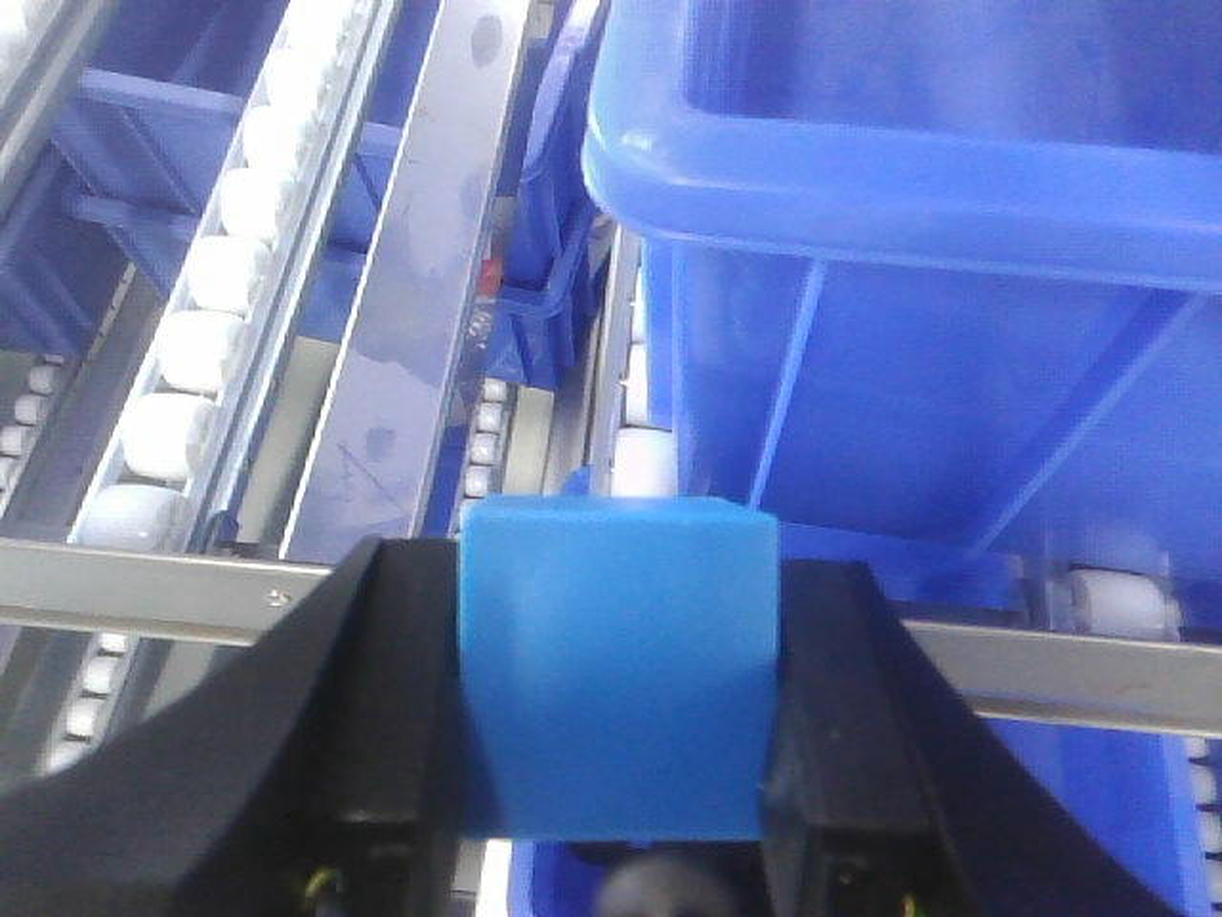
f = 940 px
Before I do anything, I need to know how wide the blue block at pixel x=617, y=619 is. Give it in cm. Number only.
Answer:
3.3
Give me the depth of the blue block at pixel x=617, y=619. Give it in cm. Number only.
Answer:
9.8
